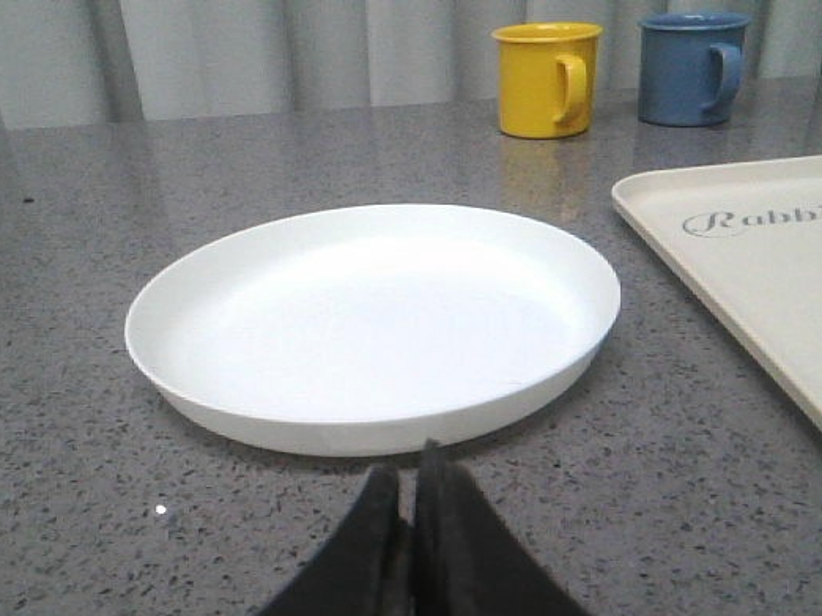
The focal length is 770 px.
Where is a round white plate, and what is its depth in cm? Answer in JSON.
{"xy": [377, 330], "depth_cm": 30.8}
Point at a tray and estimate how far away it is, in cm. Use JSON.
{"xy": [800, 251], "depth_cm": 34.3}
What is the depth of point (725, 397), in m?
0.252
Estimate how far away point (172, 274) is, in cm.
31.8
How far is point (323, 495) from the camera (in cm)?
22.1
